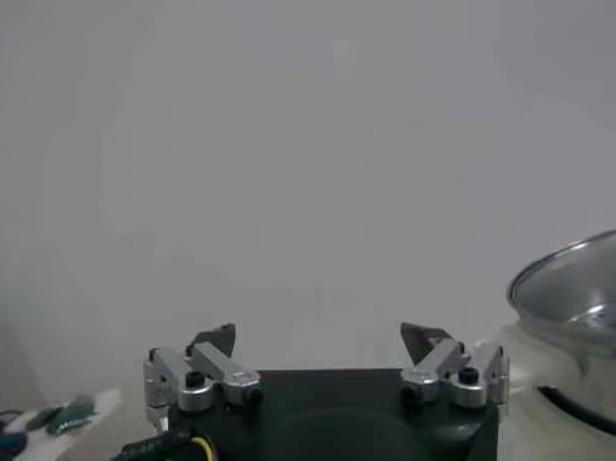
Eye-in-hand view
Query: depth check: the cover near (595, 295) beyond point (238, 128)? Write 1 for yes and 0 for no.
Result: 0
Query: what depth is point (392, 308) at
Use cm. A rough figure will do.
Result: Roughly 64 centimetres.
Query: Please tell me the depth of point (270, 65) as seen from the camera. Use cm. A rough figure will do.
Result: Roughly 62 centimetres.
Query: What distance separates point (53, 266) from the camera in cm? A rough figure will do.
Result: Roughly 66 centimetres.
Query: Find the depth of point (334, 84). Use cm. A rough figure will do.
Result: Roughly 61 centimetres.
